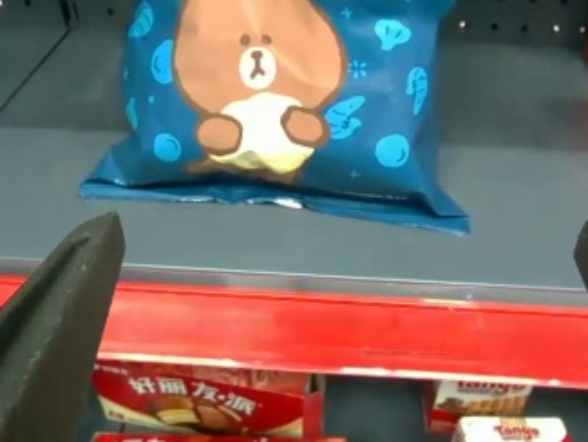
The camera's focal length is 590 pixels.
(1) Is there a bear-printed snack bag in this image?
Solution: yes
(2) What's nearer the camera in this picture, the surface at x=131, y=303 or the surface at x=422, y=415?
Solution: the surface at x=131, y=303
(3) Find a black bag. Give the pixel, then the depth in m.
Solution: not in this picture
